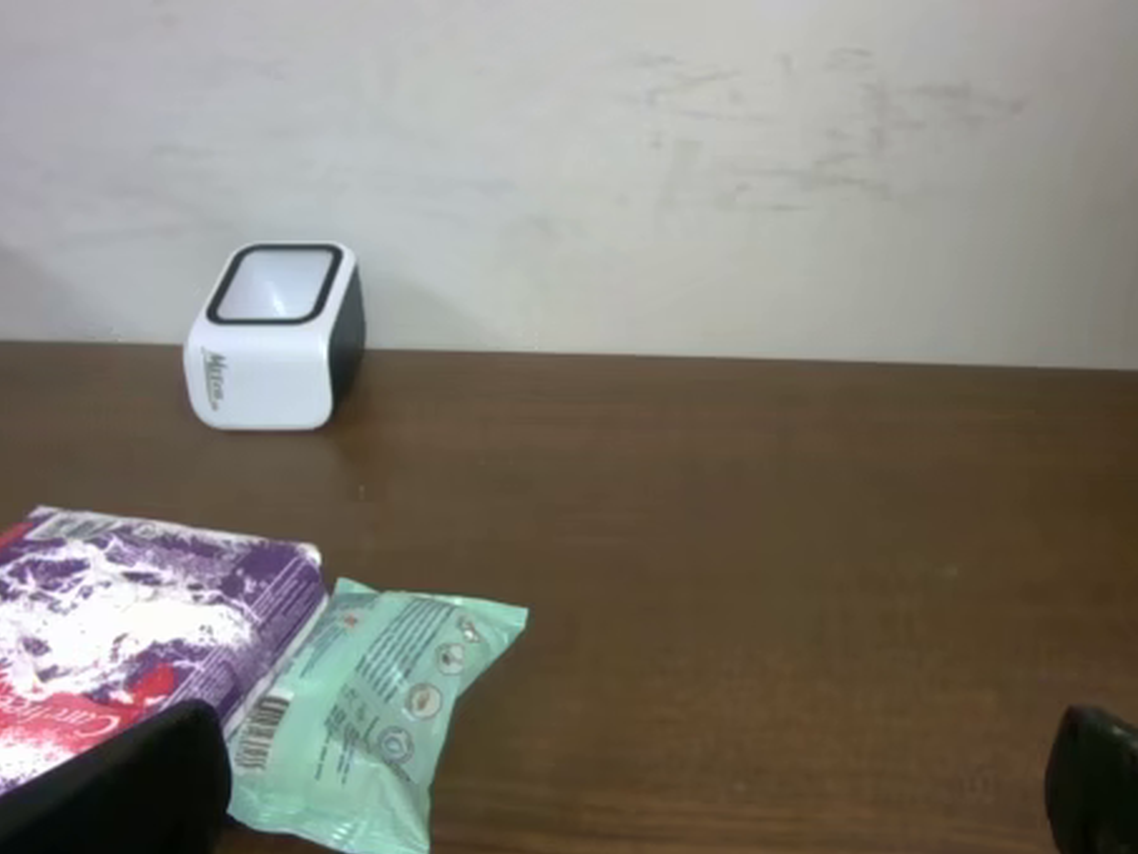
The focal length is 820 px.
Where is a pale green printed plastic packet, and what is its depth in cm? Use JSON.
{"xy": [342, 732], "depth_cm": 26.0}
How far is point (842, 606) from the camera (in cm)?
37.9
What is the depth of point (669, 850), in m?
0.272
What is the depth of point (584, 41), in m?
0.520
